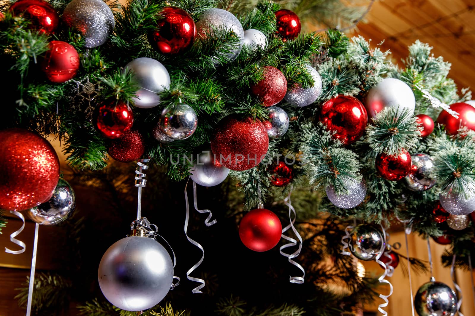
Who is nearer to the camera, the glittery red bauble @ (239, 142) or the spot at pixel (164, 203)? the glittery red bauble @ (239, 142)
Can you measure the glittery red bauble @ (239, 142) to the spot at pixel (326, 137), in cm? 15.3 centimetres
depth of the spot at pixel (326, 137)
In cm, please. 73.7 centimetres
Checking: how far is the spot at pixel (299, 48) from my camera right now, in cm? 69.2 centimetres
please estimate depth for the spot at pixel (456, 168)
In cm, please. 74.7 centimetres
